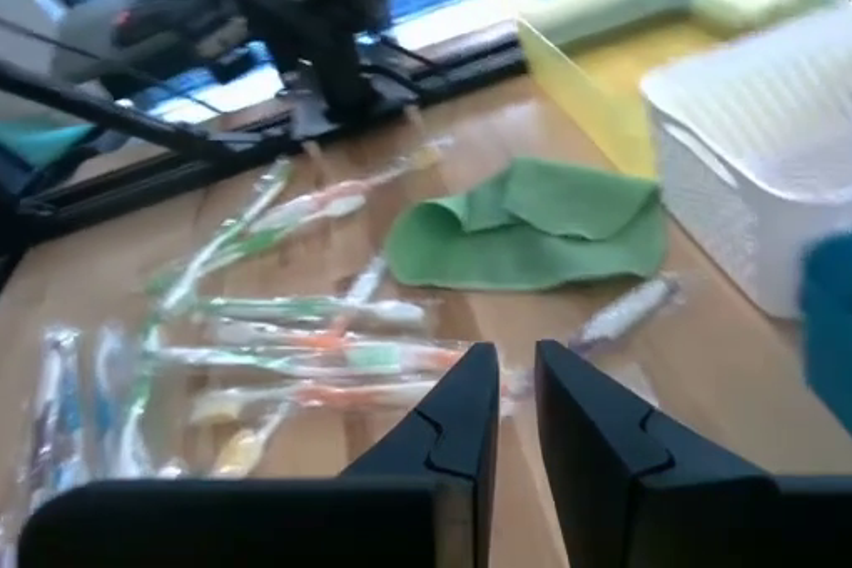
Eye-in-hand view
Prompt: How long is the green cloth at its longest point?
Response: I'd say 6.9 inches.

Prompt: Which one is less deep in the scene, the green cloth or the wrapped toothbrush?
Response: The wrapped toothbrush.

